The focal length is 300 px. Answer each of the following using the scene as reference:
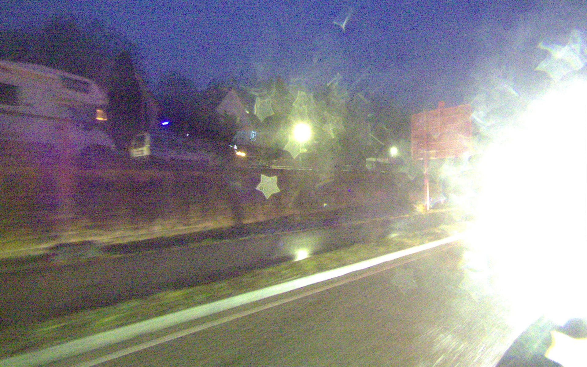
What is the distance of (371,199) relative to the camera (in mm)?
26692

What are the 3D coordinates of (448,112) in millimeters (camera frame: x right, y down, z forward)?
(8277, -3367, 15811)

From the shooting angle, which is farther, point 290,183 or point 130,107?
point 130,107

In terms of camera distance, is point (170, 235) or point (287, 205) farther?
point (287, 205)

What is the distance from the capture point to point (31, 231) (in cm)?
674

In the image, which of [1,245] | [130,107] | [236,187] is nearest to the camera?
[1,245]

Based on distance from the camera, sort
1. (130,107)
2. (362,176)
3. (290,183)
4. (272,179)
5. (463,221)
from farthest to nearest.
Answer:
1. (130,107)
2. (362,176)
3. (290,183)
4. (272,179)
5. (463,221)

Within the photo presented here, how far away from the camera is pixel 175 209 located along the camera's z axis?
32.8 feet

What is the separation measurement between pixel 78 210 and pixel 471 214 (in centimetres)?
1469

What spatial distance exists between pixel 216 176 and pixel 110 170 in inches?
157

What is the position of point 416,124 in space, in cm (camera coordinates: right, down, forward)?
(717, -301, 1707)

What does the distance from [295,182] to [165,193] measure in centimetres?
809

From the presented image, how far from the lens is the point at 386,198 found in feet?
99.7

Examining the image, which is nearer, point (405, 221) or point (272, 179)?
point (405, 221)

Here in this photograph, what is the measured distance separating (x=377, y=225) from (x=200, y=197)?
6.20 metres

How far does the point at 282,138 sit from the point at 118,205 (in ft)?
121

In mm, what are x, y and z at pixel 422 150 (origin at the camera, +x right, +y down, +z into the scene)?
(7490, -1628, 17122)

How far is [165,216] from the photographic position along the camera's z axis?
9.62 m

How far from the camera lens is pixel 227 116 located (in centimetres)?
3430

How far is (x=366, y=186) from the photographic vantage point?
85.2 feet

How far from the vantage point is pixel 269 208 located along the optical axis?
46.9 ft

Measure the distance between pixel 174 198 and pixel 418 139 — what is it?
1337 cm

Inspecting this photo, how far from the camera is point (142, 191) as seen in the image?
29.8 feet
